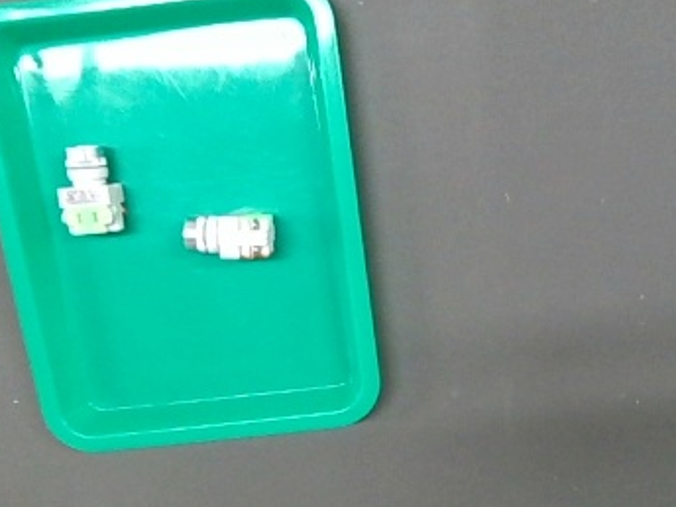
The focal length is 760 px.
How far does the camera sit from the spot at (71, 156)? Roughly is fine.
The depth is 59 cm.
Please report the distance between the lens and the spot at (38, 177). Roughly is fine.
Its depth is about 61 cm.
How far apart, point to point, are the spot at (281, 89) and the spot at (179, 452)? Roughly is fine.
About 30 cm.
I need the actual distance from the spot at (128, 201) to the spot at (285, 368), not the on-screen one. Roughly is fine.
Roughly 18 cm in a straight line.
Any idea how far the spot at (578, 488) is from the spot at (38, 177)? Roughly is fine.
Around 49 cm, point to point.
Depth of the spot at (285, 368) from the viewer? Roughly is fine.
Somewhere near 61 cm.
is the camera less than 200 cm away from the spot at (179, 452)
Yes.
